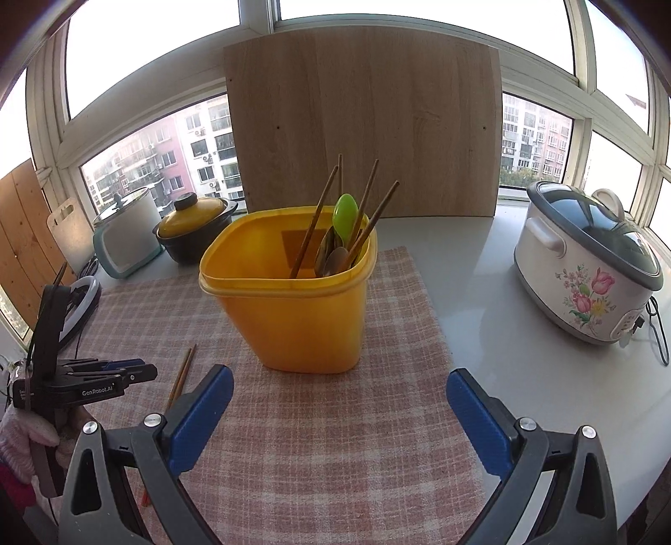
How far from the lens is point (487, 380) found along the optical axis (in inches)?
9.42

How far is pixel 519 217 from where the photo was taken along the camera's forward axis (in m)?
0.511

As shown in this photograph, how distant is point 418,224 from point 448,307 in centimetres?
23.1

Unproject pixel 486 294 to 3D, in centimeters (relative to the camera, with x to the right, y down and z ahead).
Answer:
(21.8, 0.5, 33.5)

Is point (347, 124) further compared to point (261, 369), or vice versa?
point (347, 124)

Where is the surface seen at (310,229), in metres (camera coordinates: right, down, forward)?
(-0.027, -0.059, 0.243)

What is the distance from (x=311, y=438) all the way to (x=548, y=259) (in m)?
0.345

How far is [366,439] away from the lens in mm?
211

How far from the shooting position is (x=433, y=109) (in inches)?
14.78

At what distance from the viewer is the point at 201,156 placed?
0.518 m

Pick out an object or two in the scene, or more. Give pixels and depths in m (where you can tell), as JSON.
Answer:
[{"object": "green spoon", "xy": [344, 217], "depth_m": 0.229}, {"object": "flowered rice cooker", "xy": [587, 268]}, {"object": "container", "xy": [293, 310], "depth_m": 0.182}]

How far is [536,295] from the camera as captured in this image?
28.3cm

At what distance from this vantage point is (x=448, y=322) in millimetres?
306

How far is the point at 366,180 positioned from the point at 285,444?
1.494 ft

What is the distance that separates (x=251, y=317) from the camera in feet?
0.644

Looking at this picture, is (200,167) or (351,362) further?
(200,167)

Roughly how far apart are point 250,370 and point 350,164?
39.4 cm

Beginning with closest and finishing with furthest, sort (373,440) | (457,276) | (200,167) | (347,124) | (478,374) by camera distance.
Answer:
1. (373,440)
2. (478,374)
3. (457,276)
4. (347,124)
5. (200,167)
